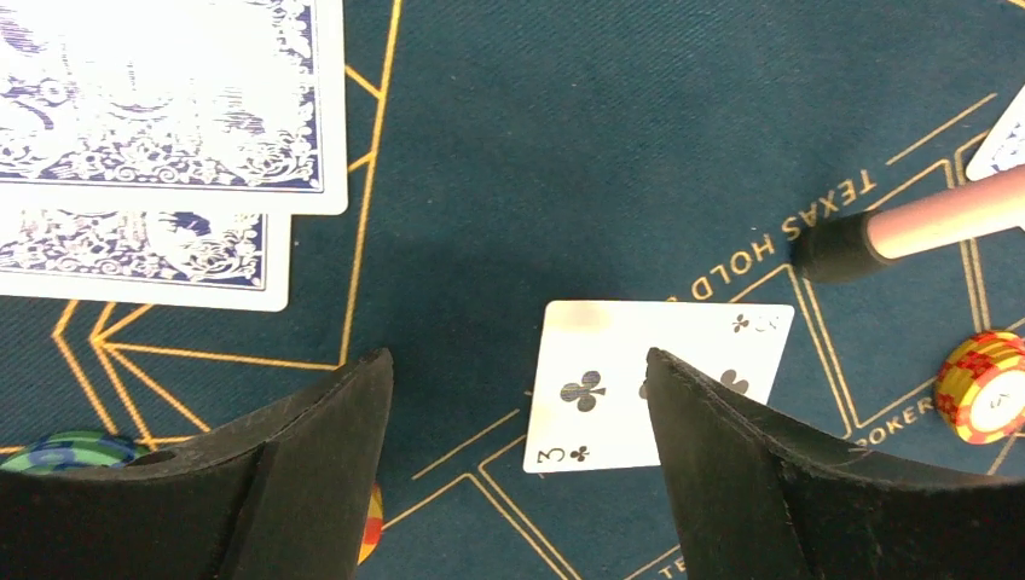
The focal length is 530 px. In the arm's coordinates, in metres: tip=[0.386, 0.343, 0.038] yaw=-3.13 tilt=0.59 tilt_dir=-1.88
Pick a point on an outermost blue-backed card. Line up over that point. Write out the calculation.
Outermost blue-backed card: pixel (179, 259)
Spot straight below the gripper: (505, 370)
Offset right in the picture ≈ -0.083 m
Offset up in the picture ≈ 0.039 m
Picture right, in the arm's axes = (cos(yaw), sin(yaw)) = (cos(-3.13), sin(-3.13)) = (-1.000, -0.012)
Picture up, in the arm's axes = (-sin(yaw), cos(yaw)) = (0.012, -1.000)
Move = offset right * picture right + offset up * picture up = -0.083 * (-1.000, -0.012) + 0.039 * (0.012, -1.000) = (0.083, -0.038) m
New position = tip + move = (0.386, 0.343) + (0.083, -0.038) = (0.469, 0.305) m
Length of the move = sqrt(0.083^2 + (-0.038)^2) = 0.091 m
Lined up to begin with (within 0.02 m)? 0.091 >= 0.02, so no
